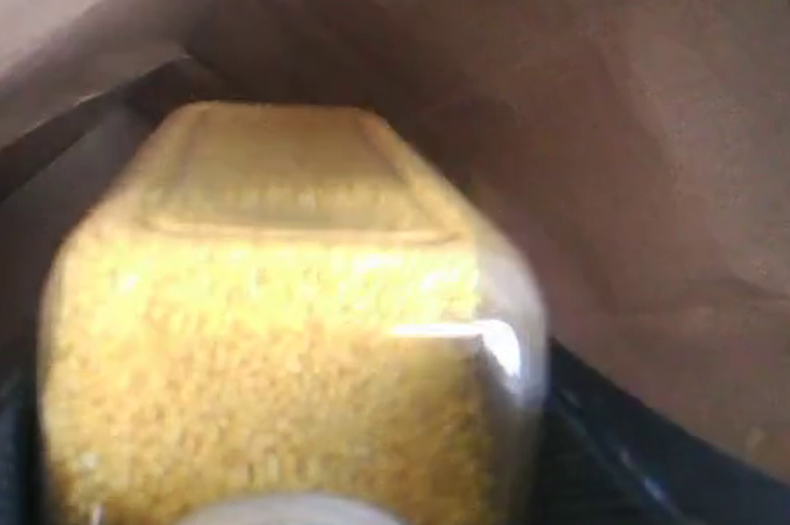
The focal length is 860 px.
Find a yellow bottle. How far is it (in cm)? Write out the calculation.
Pixel: (286, 368)
Endpoints: (37, 360), (547, 370)
Apparent span = √((547 − 37)² + (370 − 360)²) = 510 px
Real span ≈ 5.2 cm
Depth = focal length × real span / apparent span = 860 × 5.2 / 510 = 8.8 cm
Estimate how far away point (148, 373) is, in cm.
8.2
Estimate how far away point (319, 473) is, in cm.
8.3
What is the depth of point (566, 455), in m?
0.09
